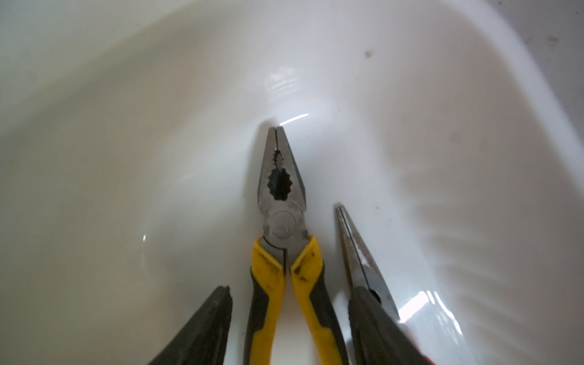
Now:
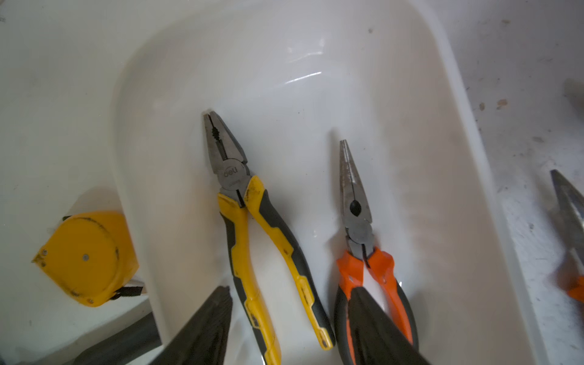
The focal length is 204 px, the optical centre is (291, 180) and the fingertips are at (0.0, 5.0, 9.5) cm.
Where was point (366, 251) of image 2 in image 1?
out of view
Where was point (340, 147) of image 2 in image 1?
[337, 217]
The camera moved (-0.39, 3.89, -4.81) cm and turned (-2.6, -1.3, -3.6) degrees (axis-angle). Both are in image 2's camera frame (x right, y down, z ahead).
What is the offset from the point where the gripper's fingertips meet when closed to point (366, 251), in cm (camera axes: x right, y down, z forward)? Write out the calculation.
Match in image 1: out of view, so can't triangulate
Depth by eye ≈ 13.9 cm
Right of the camera ≈ 5.1 cm
Down from the camera ≈ 4.5 cm
From the fingertips = (right, down, depth) − fingertips = (5.1, 4.5, 13.9) − (0.0, 5.0, 9.5) = (5.1, -0.5, 4.4) cm
Between the fingers? no
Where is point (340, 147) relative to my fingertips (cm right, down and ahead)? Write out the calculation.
Match in image 1: (337, 217)
Lens distortion: small
Corrected for the turn = (337, 217) rotated by (2.6, 1.3, 3.6) degrees = (339, 211)
Parallax in y = 211 − 147 = 64 px
Pixels from centre = 211 − 180 = 31 px
Depth = (focal length × move down − pixels from centre × move ahead) / parallax = (204 × 3.89 − 31 × (-4.81)) / 64 = (793.56 − (-149.11)) / 64 = 942.67 / 64 = 14.7 cm
Right of the camera ≈ 3.5 cm
Down from the camera ≈ -2.2 cm
From the fingertips = (right, down, depth) − fingertips = (3.5, -2.2, 14.7) − (0.0, 5.0, 9.5) = (3.5, -7.2, 5.2) cm
Between the fingers? no
